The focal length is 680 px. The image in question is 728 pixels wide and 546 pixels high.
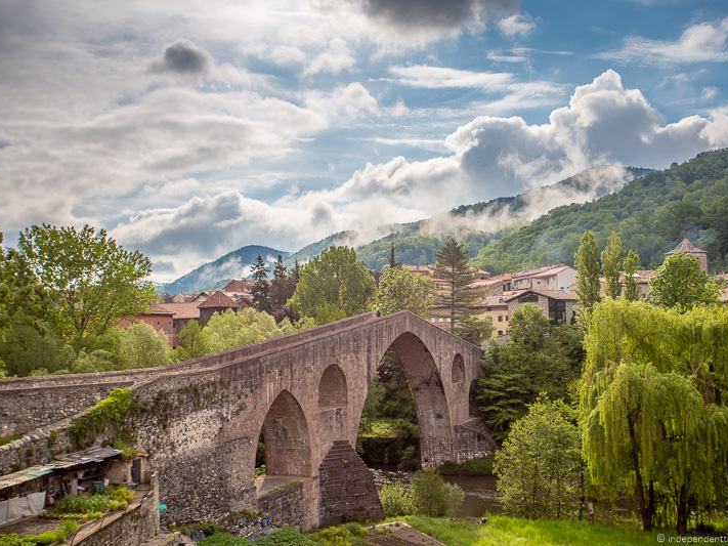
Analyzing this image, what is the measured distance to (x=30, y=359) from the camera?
92.3 ft

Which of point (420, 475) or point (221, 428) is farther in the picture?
point (420, 475)

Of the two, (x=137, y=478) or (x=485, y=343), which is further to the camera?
(x=485, y=343)

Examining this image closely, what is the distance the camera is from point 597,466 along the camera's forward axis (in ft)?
71.4

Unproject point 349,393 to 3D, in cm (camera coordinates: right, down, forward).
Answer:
(-66, 559, 3146)

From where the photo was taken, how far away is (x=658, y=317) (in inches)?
901

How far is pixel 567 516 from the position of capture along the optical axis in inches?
1012

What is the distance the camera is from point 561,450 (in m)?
25.3

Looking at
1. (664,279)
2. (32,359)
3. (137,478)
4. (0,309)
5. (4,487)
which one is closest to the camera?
(4,487)

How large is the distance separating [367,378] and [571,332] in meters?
22.2

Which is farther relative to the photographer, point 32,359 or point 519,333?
point 519,333

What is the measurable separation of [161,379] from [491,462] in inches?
1153

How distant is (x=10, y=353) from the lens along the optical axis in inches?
1103

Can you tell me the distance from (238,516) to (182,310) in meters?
52.8

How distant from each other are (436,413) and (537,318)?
34.4 ft

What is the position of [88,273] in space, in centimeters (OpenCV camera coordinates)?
(-1366, 0, 3405)

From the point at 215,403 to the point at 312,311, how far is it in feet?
125

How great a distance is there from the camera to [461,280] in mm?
58429

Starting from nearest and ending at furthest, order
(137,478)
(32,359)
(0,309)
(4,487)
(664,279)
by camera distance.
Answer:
(4,487)
(137,478)
(0,309)
(32,359)
(664,279)

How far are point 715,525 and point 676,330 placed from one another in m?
7.13

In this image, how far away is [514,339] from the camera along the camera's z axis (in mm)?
49184

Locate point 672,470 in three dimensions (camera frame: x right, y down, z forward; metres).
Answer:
(9.44, 6.06, 20.63)

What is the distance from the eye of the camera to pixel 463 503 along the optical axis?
34.7 meters
